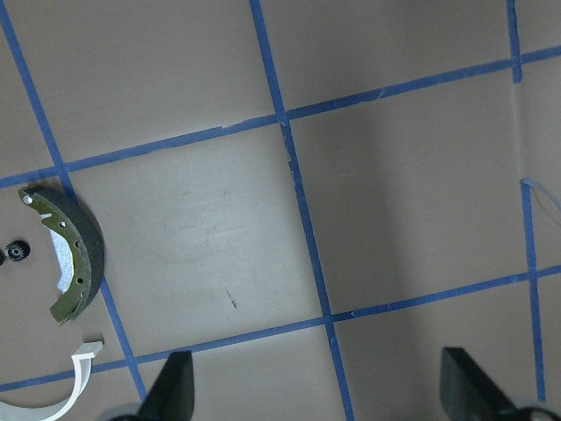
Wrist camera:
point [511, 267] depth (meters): 0.463
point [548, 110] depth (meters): 0.420
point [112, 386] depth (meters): 0.492
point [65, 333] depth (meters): 0.474
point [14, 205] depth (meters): 0.435
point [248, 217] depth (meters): 0.443
